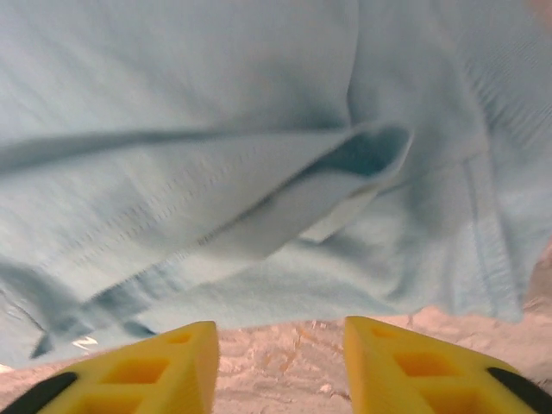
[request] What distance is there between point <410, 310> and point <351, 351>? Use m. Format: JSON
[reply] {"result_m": 0.082}
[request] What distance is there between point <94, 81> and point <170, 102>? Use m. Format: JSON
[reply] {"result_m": 0.028}
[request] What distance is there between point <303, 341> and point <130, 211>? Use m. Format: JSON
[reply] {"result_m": 0.103}
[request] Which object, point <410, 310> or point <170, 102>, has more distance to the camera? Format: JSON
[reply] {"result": "point <410, 310>"}
